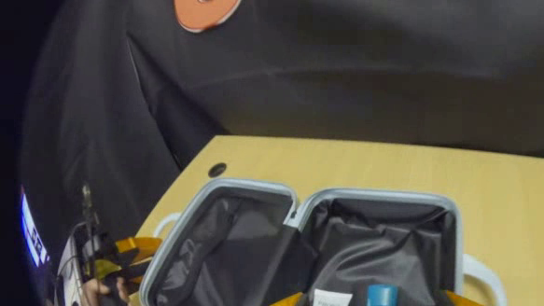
[request] What's the camera depth reading for the surface at (438, 105)? I need it in cm.
[reply] Around 52.7 centimeters
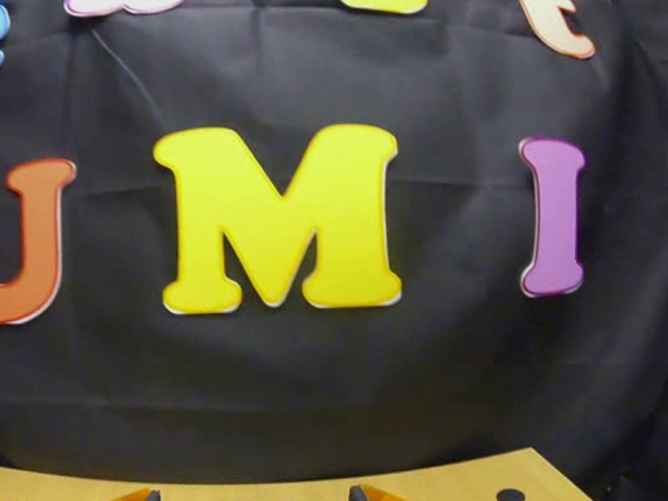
[request] What's the camera depth reading for the surface at (170, 329)? I need it in cm.
[reply] Around 51.2 centimeters
